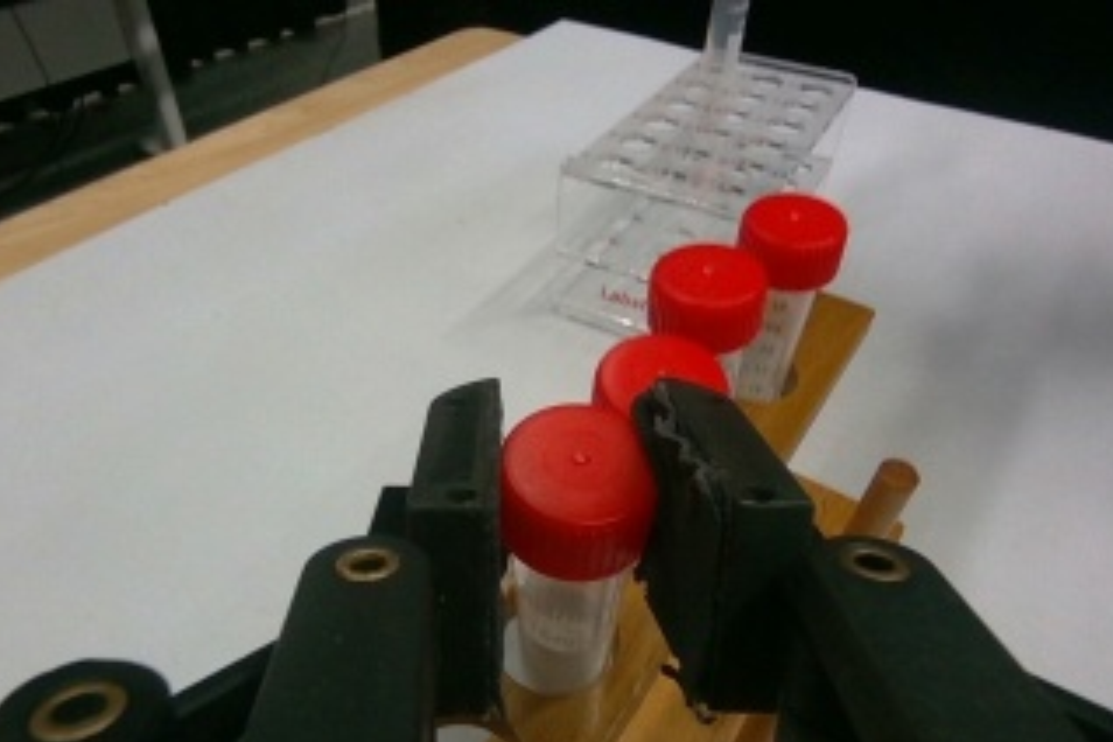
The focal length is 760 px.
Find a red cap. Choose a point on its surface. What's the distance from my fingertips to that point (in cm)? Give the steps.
Where the fingertips would meet: at (568, 471), depth ≈ 11.4 cm
Red cap: at (579, 498), depth ≈ 8.3 cm
Forward = object depth - fingertip depth = 8.3 - 11.4 = -3.1 cm
Right of the fingertips ≈ -0.1 cm
Down from the fingertips ≈ 0.1 cm
Distance = √(forward² + right² + down²) = √((-3.1)² + (-0.1)² + 0.1²) = 3.1 cm
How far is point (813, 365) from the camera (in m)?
0.190
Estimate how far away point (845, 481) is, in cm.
27.6
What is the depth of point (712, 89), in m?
0.363
